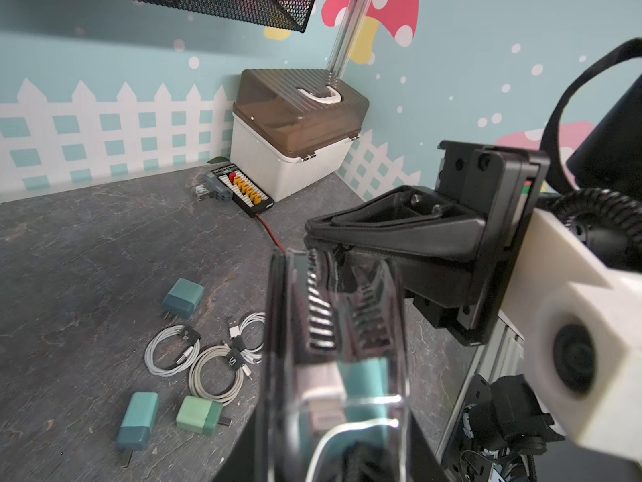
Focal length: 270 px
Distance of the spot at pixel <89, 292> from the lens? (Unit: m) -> I'd say 0.396 m.
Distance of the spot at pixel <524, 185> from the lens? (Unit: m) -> I'd say 0.114 m.
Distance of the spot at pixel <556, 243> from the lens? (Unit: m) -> I'd say 0.101 m.
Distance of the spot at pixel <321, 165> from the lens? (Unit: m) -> I'd say 0.704 m.
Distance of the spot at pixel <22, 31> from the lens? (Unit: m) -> I'd say 0.358 m.
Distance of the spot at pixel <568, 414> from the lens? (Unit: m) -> I'd say 0.069 m.
